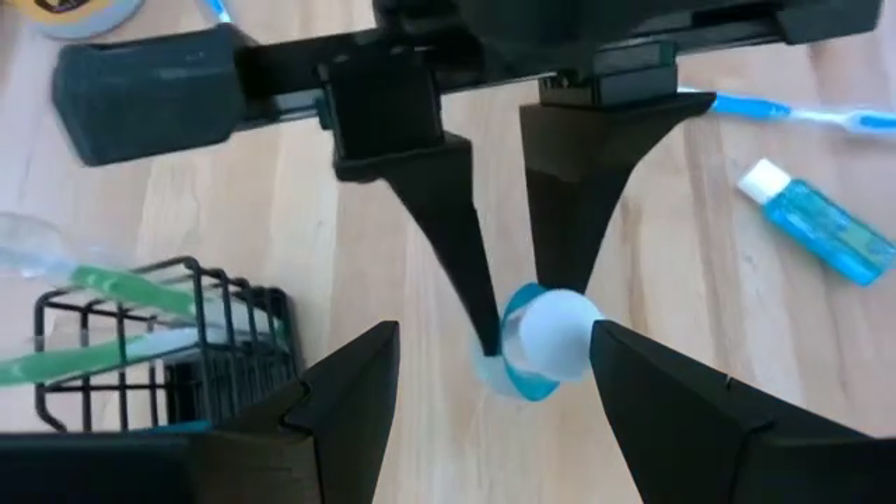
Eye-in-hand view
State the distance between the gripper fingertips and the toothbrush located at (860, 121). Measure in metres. approx. 0.332 m
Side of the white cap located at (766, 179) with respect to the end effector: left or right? right
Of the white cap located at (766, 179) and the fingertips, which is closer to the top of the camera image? the white cap located at (766, 179)
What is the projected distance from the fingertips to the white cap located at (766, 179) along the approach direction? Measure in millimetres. approx. 177 mm
